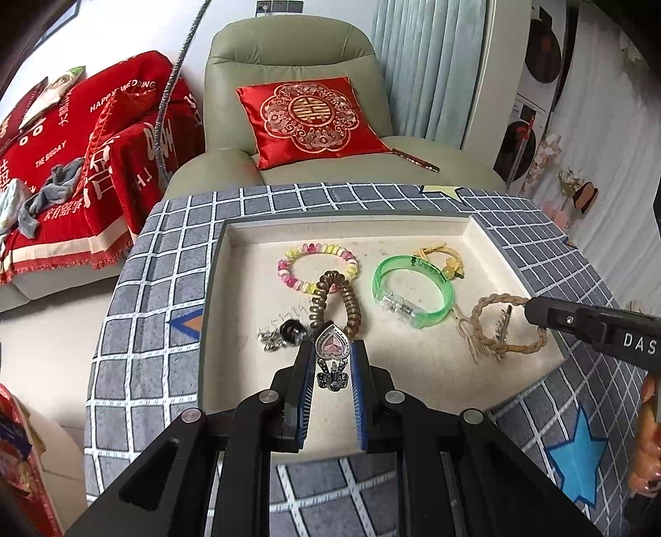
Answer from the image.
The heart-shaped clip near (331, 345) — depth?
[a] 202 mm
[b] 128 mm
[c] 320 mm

b

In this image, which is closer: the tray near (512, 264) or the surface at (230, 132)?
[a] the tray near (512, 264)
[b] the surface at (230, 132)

a

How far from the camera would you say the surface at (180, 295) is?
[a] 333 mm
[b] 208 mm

b

